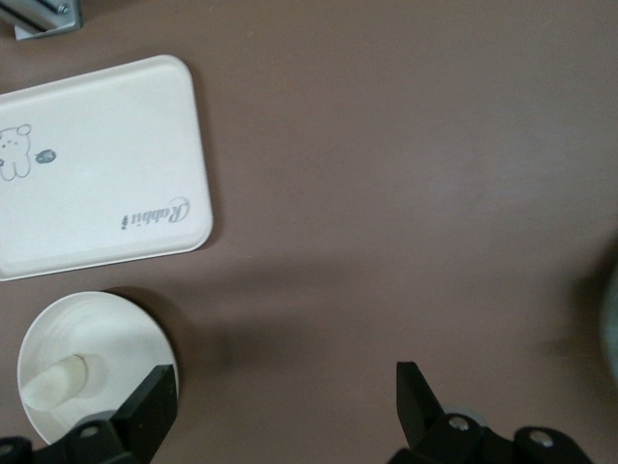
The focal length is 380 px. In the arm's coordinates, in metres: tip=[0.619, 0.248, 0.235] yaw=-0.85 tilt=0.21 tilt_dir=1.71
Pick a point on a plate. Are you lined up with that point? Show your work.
Plate: pixel (106, 338)
Where the gripper would land: (338, 288)
Offset right in the image ≈ -0.272 m
Offset up in the image ≈ -0.062 m
Image right, in the arm's axes = (cos(yaw), sin(yaw)) = (cos(-0.85), sin(-0.85)) = (0.660, -0.751)
Image up, in the arm's axes = (-sin(yaw), cos(yaw)) = (0.751, 0.660)
Move = offset right × image right + offset up × image up = -0.272 × (0.660, -0.751) + (-0.062) × (0.751, 0.660) = (-0.226, 0.163) m
Target = tip + move = (0.619, 0.248) + (-0.226, 0.163) = (0.393, 0.411) m
Length of the move = √((-0.226)² + 0.163²) = 0.279 m
Lined up (within 0.02 m)? 0.279 ≥ 0.02, so no
